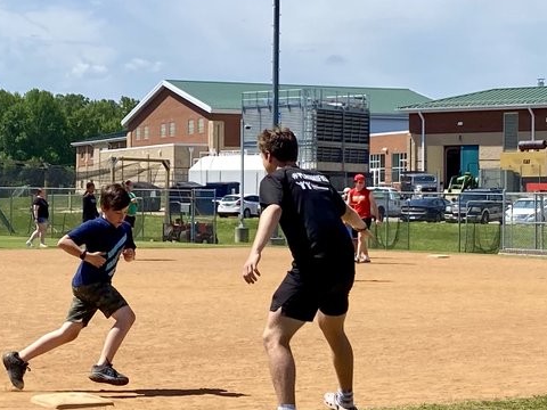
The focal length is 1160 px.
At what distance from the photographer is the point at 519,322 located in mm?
14053

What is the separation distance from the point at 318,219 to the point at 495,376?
3182 millimetres

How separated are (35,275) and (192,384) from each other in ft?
46.0

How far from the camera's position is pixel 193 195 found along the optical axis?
1694 inches

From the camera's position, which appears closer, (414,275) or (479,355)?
(479,355)

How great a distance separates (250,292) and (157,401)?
1010 cm

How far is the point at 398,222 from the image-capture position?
39848 millimetres

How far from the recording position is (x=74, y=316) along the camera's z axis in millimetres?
9370

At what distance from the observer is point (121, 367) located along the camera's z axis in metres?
10.7

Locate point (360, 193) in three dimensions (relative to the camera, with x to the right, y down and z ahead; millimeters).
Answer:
(1842, -249, 24476)

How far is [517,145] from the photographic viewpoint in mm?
73881

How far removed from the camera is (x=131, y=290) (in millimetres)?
19188

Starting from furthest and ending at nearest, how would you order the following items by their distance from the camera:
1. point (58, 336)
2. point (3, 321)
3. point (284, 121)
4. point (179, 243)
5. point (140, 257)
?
point (284, 121)
point (179, 243)
point (140, 257)
point (3, 321)
point (58, 336)

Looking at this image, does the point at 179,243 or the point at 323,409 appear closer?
the point at 323,409

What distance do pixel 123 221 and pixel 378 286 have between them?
35.9 ft

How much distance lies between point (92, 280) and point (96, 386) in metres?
0.86

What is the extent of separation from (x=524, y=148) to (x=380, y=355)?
62.2 meters

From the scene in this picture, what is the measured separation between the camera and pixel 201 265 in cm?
2640

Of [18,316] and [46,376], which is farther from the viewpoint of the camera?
[18,316]

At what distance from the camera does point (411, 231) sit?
3977cm

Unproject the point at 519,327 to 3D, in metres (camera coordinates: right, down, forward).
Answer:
(2.90, 1.46, 13.53)

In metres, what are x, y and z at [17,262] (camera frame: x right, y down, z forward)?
(-5.79, 1.29, 27.46)

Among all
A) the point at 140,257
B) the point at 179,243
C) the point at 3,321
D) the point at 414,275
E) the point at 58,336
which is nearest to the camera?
the point at 58,336
